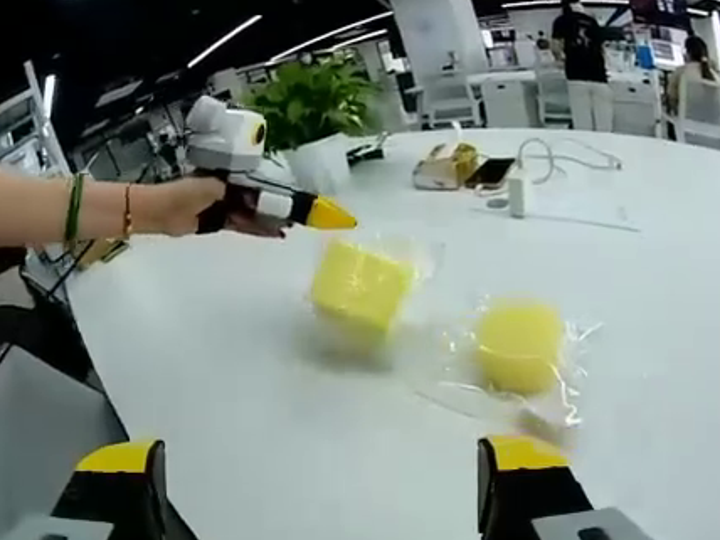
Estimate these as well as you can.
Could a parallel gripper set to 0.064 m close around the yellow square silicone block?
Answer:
nope
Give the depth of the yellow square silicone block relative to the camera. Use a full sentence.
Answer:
The depth of the yellow square silicone block is 0.345 m.
